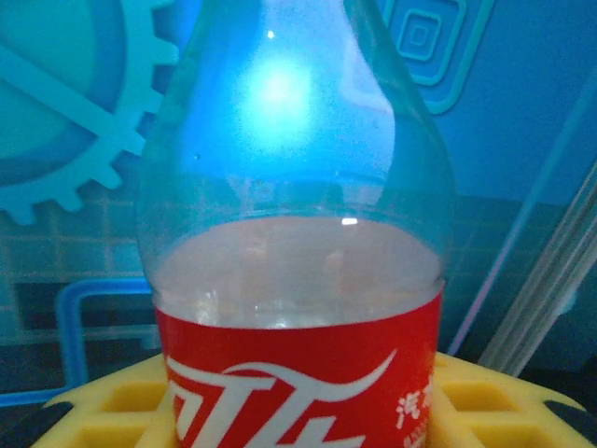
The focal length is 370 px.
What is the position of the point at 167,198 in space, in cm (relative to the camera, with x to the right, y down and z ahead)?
(-2.5, -0.6, 7.0)

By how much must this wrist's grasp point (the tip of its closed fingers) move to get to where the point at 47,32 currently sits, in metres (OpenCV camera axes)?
(-0.163, -0.160, 0.139)

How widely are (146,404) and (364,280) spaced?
0.164ft

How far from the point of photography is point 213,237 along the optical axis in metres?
0.06

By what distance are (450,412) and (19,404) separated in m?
0.46

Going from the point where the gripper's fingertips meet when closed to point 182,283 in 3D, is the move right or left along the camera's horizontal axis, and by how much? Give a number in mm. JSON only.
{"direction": "left", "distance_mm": 21}

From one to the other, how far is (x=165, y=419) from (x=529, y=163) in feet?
1.41

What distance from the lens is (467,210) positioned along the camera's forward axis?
39.4 cm

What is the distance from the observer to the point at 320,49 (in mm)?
65

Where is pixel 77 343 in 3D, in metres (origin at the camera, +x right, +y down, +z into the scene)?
(-0.213, 0.112, 0.348)

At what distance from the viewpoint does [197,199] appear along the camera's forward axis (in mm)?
67

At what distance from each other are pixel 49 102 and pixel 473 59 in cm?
33.3

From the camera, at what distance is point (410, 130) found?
0.07m

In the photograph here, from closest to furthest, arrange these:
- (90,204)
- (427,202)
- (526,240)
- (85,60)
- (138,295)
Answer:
(427,202)
(85,60)
(90,204)
(138,295)
(526,240)

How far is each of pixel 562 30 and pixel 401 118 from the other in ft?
1.18

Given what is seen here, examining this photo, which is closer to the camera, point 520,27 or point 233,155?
point 233,155

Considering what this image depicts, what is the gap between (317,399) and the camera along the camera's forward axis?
2.08 inches

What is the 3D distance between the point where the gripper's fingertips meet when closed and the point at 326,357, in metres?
0.04

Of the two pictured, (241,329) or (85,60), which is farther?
(85,60)

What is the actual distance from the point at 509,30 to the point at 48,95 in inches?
14.35

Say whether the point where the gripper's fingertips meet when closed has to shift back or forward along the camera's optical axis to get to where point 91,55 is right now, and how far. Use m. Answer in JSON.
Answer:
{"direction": "forward", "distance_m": 0.151}

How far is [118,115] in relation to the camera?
0.870 feet

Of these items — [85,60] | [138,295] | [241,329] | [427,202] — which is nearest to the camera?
[241,329]

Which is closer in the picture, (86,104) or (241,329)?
(241,329)

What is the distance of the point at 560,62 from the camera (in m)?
0.33

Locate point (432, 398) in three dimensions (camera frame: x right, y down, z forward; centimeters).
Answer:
(2.4, 3.1, 6.5)

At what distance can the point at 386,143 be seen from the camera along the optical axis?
2.73 inches
